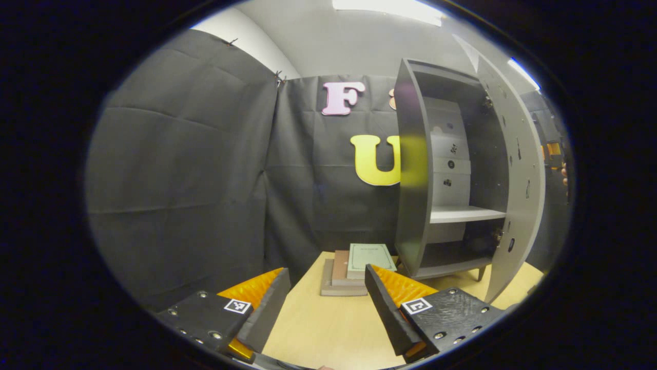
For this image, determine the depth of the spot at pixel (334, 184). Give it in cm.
95.2
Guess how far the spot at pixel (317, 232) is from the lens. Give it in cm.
96.4
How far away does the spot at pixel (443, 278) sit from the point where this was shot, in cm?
45.9
